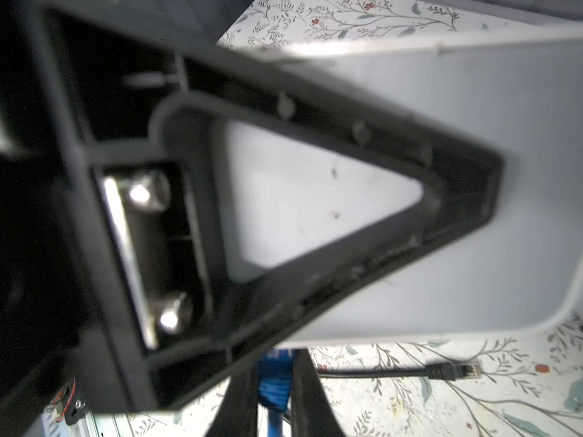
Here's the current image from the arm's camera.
(1) how far apart the spot at (492, 351) and the spot located at (272, 381)
Solution: 26.2cm
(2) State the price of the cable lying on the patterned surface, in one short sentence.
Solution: I can't tell the cable's price from the photo.
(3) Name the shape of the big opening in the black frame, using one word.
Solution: Triangle
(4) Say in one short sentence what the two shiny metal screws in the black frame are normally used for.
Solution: Screws are normally used to fasten parts together.
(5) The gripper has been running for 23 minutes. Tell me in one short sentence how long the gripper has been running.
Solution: The gripper has been running for 23 minutes.
